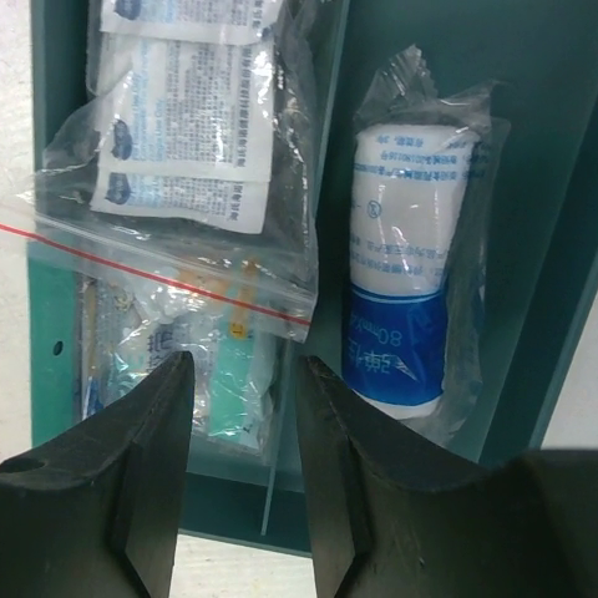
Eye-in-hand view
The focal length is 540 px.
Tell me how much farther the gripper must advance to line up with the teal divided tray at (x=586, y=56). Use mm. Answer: 63
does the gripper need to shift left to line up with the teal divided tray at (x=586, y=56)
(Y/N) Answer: N
